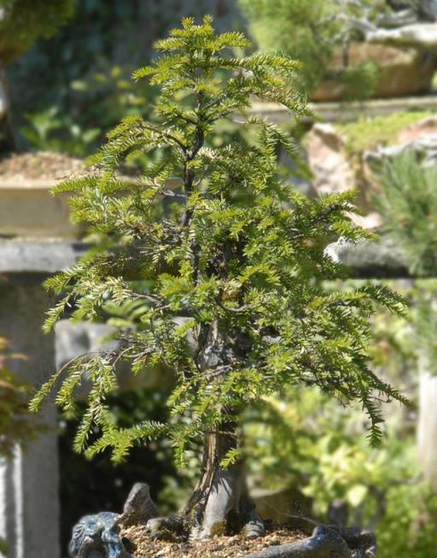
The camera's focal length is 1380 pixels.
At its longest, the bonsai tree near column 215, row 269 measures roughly 0.6 m.
